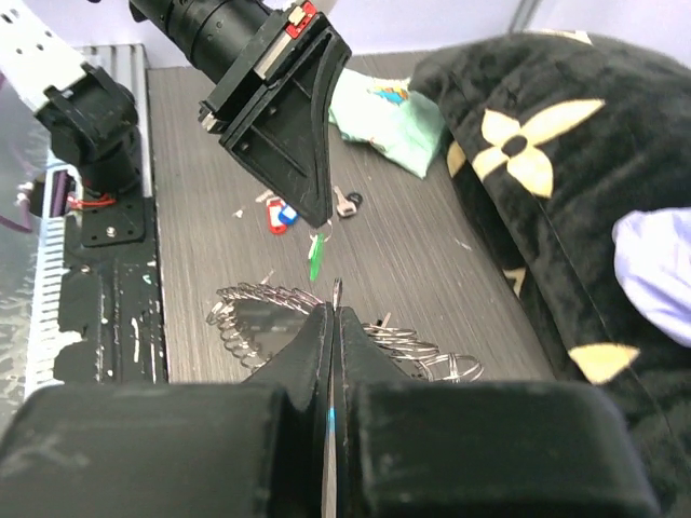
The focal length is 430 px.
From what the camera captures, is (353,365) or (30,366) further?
(30,366)

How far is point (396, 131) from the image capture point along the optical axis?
61.7 centimetres

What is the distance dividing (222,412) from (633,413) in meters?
0.417

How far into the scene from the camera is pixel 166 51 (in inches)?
28.46

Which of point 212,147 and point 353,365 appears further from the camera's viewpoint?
point 212,147

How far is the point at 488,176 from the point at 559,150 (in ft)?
0.245

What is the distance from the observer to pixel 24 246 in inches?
19.16

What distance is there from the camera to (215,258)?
50.8cm

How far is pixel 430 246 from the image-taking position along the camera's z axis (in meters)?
0.548

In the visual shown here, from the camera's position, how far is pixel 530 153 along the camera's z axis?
44.4cm

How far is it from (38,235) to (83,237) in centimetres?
5.6

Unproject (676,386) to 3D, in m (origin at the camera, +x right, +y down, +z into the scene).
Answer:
(0.259, 0.095, 0.323)

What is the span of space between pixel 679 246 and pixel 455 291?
24.4 cm

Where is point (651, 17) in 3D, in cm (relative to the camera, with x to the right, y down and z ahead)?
(46.2, -36.4, 62.3)

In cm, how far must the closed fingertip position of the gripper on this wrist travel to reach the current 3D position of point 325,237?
39.4

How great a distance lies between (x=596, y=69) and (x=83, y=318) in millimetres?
601

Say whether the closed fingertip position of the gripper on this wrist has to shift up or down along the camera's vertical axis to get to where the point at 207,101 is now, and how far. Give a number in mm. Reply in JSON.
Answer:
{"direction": "up", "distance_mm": 117}

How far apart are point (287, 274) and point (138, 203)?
0.209 meters

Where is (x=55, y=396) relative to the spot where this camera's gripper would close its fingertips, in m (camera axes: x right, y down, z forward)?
(-0.021, -0.007, -0.115)

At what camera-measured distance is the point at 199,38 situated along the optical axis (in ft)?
0.866

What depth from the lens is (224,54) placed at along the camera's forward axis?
26.3 cm

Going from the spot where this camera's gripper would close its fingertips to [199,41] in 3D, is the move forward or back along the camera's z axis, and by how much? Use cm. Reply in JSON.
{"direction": "forward", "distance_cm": 11.5}

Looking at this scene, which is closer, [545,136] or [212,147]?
[545,136]

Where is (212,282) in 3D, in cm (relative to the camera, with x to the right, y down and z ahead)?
(-14.7, 2.1, 49.0)

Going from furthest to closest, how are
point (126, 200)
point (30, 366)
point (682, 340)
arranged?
point (126, 200) > point (30, 366) > point (682, 340)

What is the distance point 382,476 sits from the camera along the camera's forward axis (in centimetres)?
3.2

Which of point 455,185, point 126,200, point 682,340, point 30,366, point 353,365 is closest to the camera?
point 353,365
